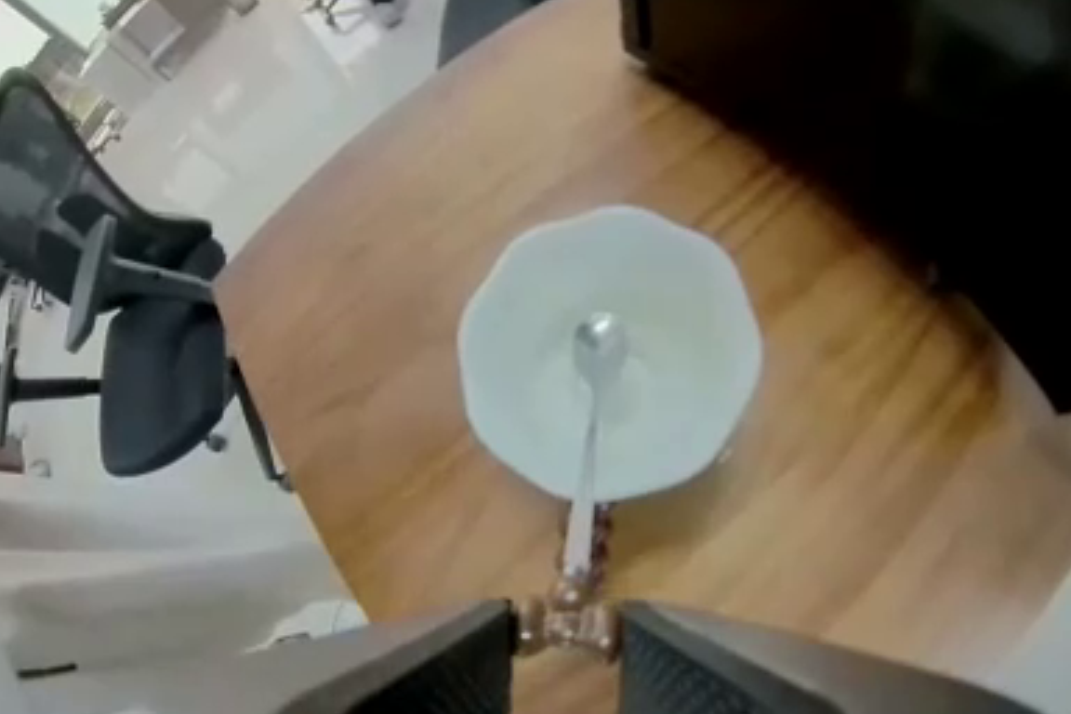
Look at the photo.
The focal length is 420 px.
true width of the cup (inches) = 4.0
distance camera to the spoon (inches) = 5.7
point-to-point distance the cup at (500, 366)–the spoon at (601, 347) (inches) = 1.4
